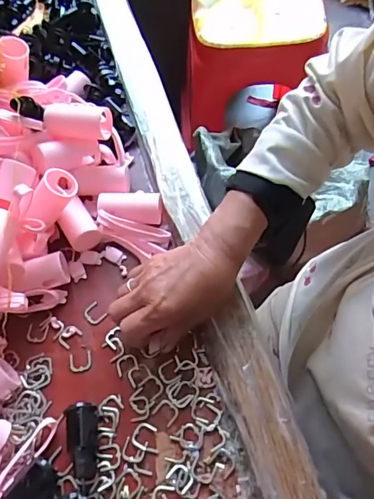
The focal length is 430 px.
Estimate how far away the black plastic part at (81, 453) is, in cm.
34.1
